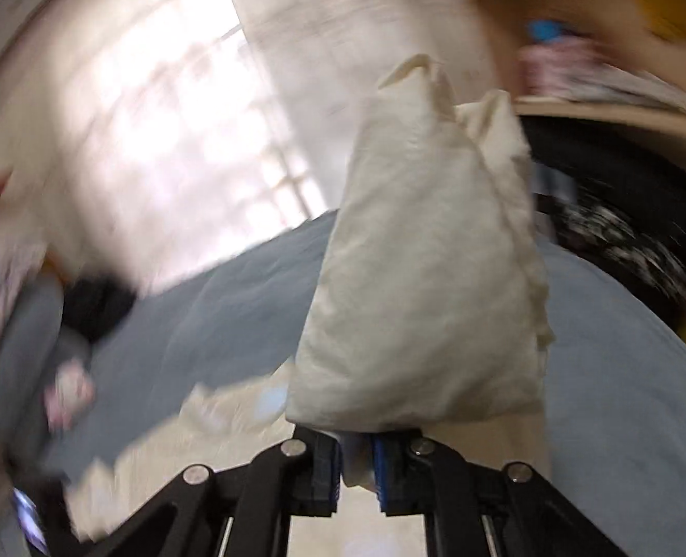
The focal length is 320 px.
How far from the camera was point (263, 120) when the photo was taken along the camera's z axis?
1131mm

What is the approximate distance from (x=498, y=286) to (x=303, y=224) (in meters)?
1.235

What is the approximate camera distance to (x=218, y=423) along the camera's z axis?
424mm

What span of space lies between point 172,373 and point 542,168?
1256mm

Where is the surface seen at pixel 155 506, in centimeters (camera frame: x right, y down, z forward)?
(-4.1, 4.8, 4.6)

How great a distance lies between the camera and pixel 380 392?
0.241 ft

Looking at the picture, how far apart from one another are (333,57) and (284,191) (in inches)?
23.41

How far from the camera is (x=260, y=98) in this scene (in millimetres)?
1085

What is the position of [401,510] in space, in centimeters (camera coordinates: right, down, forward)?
(1.3, 5.4, 5.9)

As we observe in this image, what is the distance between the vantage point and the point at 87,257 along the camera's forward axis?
1.288 meters

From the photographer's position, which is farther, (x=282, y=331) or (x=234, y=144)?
(x=234, y=144)

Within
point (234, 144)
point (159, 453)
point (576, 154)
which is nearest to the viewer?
point (159, 453)

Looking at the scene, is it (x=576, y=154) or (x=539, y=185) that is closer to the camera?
(x=576, y=154)

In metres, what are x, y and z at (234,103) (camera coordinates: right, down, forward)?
(-0.435, -0.708, 1.086)

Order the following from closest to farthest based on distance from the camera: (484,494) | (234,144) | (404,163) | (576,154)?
(484,494) → (404,163) → (576,154) → (234,144)

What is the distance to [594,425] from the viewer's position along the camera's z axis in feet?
0.781

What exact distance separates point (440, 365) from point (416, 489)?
0.103 feet

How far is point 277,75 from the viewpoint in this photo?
1031 mm

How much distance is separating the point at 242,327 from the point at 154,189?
930mm

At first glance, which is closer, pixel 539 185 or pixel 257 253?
pixel 539 185

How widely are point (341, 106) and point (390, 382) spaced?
122.6 centimetres

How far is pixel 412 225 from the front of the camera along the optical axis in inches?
3.08

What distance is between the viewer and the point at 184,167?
1.187 metres
